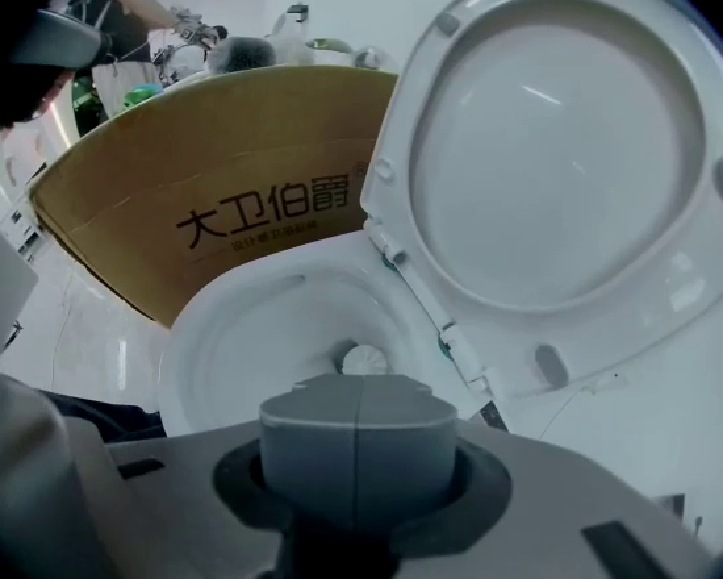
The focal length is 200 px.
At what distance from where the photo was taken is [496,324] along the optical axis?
0.174m

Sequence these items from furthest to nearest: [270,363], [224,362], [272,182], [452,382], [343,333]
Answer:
[343,333], [270,363], [272,182], [224,362], [452,382]

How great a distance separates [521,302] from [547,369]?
0.064 metres

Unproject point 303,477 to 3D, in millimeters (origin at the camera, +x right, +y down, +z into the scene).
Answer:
(-22, 69, 54)

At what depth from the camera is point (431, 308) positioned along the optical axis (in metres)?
0.271

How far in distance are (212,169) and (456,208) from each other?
35.4cm

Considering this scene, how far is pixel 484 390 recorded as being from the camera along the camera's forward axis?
0.667 ft

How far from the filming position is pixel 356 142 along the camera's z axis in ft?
1.079

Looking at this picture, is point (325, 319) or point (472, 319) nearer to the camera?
point (472, 319)

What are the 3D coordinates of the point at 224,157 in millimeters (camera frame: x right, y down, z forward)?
(-210, -208, 247)

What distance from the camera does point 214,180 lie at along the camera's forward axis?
265 mm

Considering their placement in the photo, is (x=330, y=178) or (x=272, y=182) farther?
(x=330, y=178)

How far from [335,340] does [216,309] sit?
24.7cm

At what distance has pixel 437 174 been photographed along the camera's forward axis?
20.6 cm

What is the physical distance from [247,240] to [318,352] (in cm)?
28.2

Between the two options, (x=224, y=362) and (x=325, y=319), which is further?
(x=325, y=319)

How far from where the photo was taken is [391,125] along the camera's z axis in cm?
22.2

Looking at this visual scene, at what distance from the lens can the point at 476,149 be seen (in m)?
0.159

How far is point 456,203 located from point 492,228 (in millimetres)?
49

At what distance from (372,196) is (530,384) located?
0.322 metres

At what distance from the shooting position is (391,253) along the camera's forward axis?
301 mm

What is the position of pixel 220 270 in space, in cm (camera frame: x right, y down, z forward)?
(-31.2, -4.8, 39.1)

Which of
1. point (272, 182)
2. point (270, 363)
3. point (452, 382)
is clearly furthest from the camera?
point (270, 363)
